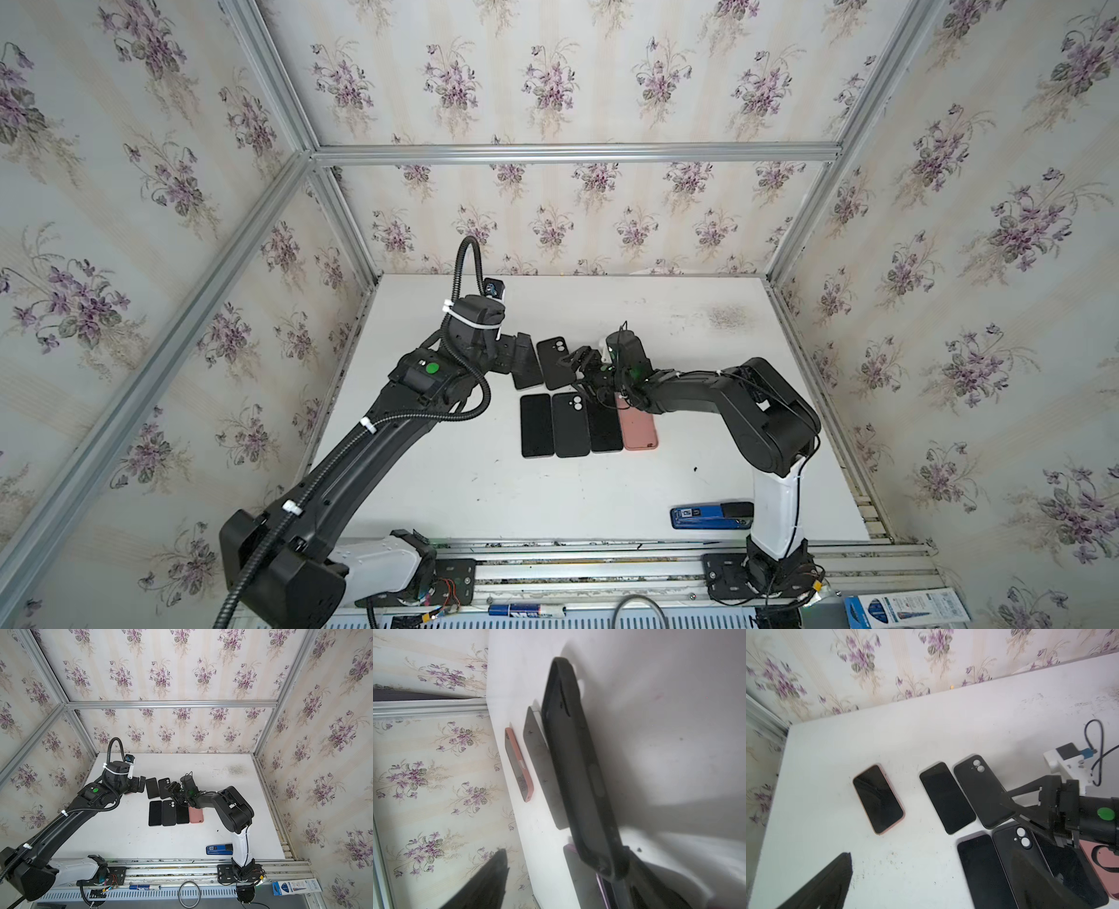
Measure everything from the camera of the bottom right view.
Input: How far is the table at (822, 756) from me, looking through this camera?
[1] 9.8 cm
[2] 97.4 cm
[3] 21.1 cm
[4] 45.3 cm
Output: [4]
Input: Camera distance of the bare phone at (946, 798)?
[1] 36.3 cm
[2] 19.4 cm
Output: [1]
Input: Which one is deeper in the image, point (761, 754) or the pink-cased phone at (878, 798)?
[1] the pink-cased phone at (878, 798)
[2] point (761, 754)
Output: [2]
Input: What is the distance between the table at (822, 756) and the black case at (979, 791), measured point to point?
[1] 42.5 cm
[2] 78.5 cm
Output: [1]
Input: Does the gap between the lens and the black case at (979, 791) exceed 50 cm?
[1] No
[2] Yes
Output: [1]
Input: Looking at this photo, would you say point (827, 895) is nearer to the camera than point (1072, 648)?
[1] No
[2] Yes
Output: [2]
